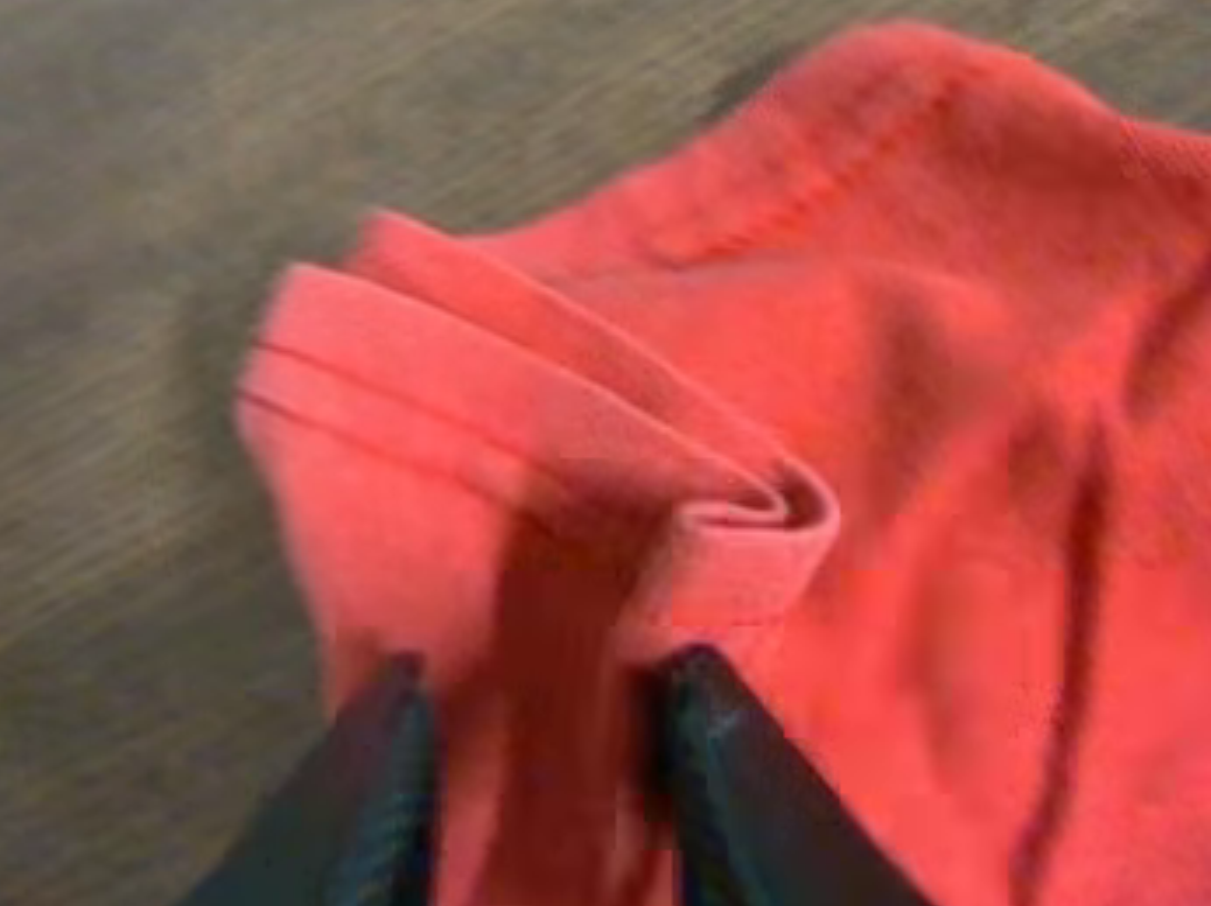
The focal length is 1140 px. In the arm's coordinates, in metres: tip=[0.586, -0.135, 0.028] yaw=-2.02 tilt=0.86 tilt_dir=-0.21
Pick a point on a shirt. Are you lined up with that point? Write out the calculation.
Shirt: pixel (544, 694)
Where the gripper would land if lowered vertically: (579, 711)
Gap right in the image ≈ -0.004 m
Gap up in the image ≈ 0.001 m
Image right, in the arm's axes = (cos(yaw), sin(yaw)) = (cos(-2.02), sin(-2.02)) = (-0.434, -0.901)
Image up, in the arm's axes = (-sin(yaw), cos(yaw)) = (0.901, -0.434)
Move = gap right * image right + gap up * image up = -0.004 * (-0.434, -0.901) + 0.001 * (0.901, -0.434) = (0.003, 0.003) m
Goal = tip + move = (0.586, -0.135) + (0.003, 0.003) = (0.589, -0.132) m
Length of the move = sqrt(0.003^2 + 0.003^2) = 0.004 m
Lined up (within 0.02 m)? 0.004 < 0.02, so yes
